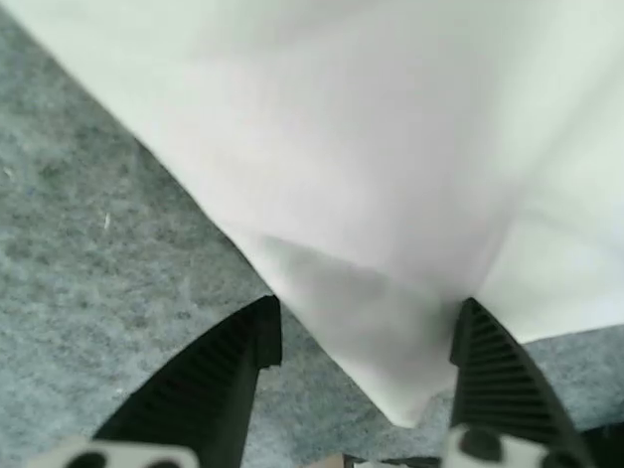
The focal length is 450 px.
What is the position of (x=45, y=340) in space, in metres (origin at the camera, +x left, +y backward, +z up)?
(0.080, -0.135, -0.032)

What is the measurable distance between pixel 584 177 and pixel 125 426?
0.114m

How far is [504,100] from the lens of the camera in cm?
9.6

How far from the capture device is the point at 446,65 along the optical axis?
0.090 m

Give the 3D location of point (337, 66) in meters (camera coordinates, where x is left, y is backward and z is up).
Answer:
(-0.005, -0.089, 0.033)

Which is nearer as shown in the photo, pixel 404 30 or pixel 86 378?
pixel 404 30

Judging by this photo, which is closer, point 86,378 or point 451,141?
point 451,141

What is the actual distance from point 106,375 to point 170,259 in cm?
5.8

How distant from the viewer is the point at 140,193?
0.342ft

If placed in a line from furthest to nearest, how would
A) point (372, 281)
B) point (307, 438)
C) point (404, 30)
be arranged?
1. point (307, 438)
2. point (372, 281)
3. point (404, 30)

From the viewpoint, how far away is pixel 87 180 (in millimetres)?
101

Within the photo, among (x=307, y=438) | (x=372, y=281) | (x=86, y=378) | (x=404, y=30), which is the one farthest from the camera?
(x=307, y=438)

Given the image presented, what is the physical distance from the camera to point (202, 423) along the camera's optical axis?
0.278 feet

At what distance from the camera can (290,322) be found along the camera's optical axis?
0.137 metres

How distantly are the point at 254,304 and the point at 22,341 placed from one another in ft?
0.239

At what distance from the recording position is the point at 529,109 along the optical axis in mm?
97

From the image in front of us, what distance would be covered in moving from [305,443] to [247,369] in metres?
0.099

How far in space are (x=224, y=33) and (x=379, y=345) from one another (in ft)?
0.342

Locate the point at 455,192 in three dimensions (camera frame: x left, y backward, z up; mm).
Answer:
(-35, -110, 10)

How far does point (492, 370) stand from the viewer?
0.097 meters

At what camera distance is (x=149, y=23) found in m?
0.082

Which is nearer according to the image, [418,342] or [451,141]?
[451,141]

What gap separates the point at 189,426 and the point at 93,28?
0.075 m
